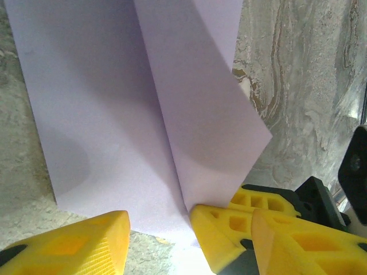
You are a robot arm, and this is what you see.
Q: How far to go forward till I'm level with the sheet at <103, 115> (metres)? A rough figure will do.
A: roughly 0.02 metres
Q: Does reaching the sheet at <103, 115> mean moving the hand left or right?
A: left
